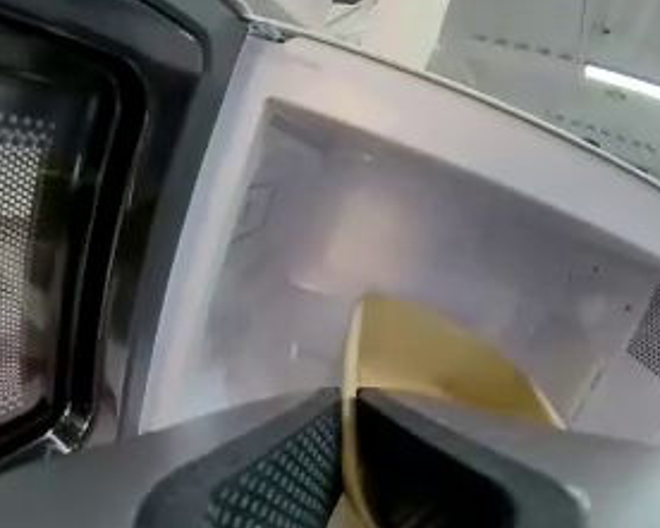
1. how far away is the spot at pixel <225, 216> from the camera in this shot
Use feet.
About 0.5 feet.
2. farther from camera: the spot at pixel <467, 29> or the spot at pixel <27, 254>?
The spot at pixel <467, 29>.
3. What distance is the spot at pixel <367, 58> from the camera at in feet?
About 0.5 feet.
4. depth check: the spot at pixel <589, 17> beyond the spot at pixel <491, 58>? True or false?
False.
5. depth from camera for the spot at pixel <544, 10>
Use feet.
About 7.6 feet.
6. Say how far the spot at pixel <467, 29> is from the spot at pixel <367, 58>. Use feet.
About 13.7 feet.
